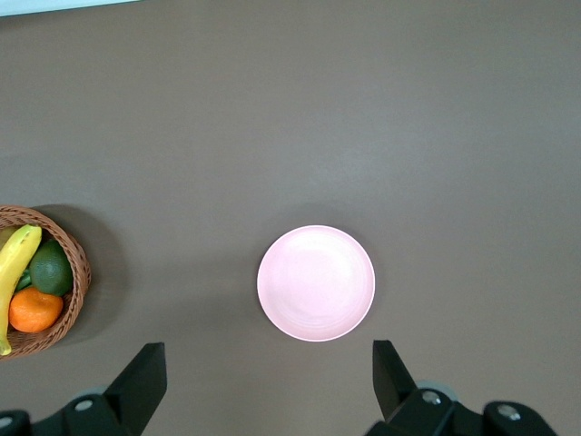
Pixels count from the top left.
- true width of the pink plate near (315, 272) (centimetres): 19.4
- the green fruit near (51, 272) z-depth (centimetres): 54.4
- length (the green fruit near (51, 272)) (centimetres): 8.4
